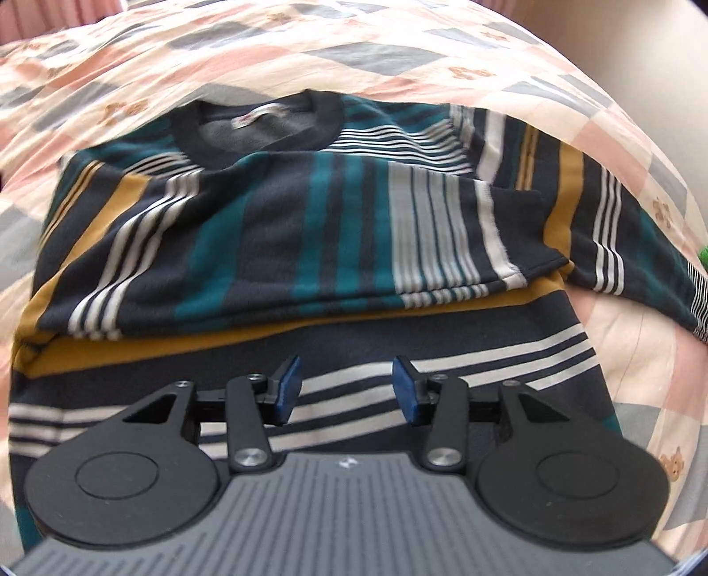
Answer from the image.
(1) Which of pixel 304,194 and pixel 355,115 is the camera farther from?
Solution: Pixel 355,115.
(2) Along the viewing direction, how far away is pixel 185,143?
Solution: 26.6 cm.
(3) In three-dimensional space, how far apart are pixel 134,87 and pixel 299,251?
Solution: 38.4 cm.
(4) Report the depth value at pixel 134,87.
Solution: 32.4 cm.
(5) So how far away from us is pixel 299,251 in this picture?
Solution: 20.2 cm.
